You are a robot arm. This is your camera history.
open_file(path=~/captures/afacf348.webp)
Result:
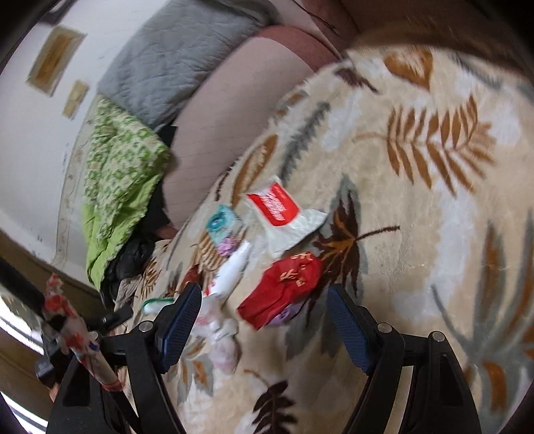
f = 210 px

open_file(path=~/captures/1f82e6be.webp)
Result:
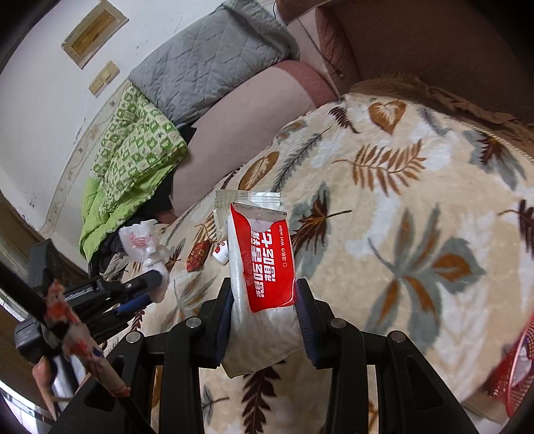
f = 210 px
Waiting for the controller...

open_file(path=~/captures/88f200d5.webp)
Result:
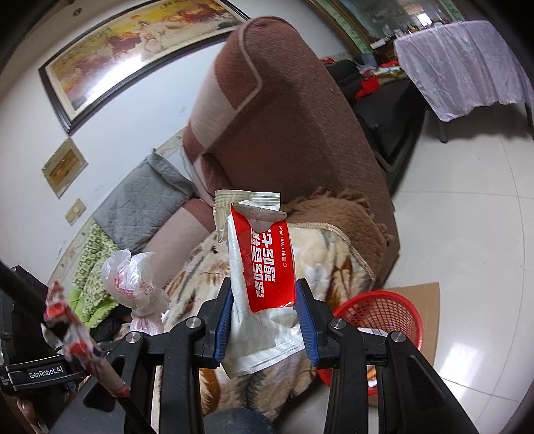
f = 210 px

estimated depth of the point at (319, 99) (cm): 41
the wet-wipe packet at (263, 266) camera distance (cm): 11
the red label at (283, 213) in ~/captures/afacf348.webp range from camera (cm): 22
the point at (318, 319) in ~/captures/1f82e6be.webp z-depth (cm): 8
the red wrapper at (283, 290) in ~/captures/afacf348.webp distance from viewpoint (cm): 17
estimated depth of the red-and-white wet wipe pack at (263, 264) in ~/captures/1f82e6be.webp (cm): 11
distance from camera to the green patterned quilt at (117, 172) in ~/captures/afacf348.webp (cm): 49
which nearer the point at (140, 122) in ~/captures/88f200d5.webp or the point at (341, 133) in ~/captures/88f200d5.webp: point at (341, 133) in ~/captures/88f200d5.webp
